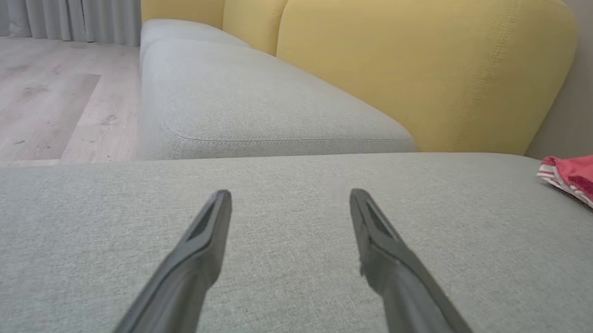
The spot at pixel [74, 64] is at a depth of 202.3 cm.
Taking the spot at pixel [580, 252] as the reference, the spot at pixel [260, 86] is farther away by 42.2 cm.
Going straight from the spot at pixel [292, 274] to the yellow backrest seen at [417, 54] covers 71.7 cm.
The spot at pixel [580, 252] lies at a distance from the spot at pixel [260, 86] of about 59.5 cm.
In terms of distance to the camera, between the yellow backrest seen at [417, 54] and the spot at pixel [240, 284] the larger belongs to the yellow backrest seen at [417, 54].
